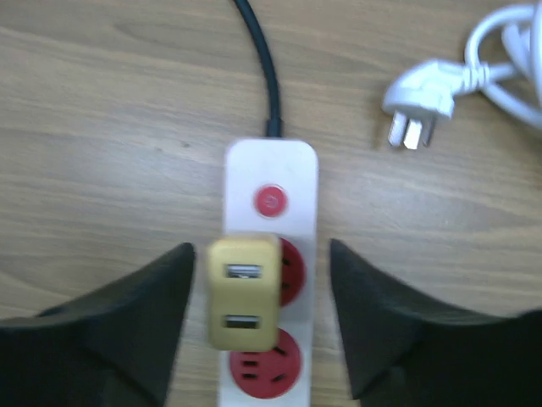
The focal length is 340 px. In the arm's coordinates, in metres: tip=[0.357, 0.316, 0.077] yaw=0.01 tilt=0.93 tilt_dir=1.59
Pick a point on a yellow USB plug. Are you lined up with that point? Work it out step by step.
Yellow USB plug: pixel (244, 292)
Going straight down, the gripper lands at: (260, 249)
Gap right in the image ≈ -0.005 m
Gap up in the image ≈ -0.013 m
Image right, in the arm's axes = (cos(yaw), sin(yaw)) = (cos(0.01), sin(0.01)) = (1.000, 0.010)
Image up, in the arm's axes = (-sin(yaw), cos(yaw)) = (-0.010, 1.000)
Move = gap right · image right + gap up · image up = -0.005 · (1.000, 0.010) + (-0.013) · (-0.010, 1.000) = (-0.005, -0.013) m
Target = tip + move = (0.357, 0.316) + (-0.005, -0.013) = (0.352, 0.303) m
Distance to move = √((-0.005)² + (-0.013)²) = 0.014 m
Lined up (within 0.02 m)? 0.014 < 0.02, so yes
